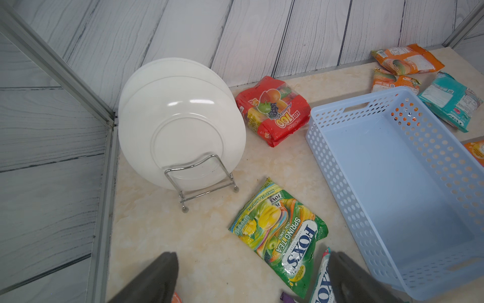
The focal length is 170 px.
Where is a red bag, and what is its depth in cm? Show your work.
Position in the image: (274, 108)
Edges: (256, 85), (291, 133)
Span in the image = sqrt((291 - 256)^2 + (133 - 85)^2) = 59 px
True span ≈ 14.6 cm
Distance = focal length * true span / span in the image = 170 * 14.6 / 59 = 42.1 cm
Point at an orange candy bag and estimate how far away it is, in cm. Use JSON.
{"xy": [407, 60], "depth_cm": 50.4}
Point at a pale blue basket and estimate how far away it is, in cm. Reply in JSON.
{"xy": [404, 177], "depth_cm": 37.8}
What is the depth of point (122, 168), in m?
0.397
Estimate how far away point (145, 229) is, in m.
0.338
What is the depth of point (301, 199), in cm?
36.2
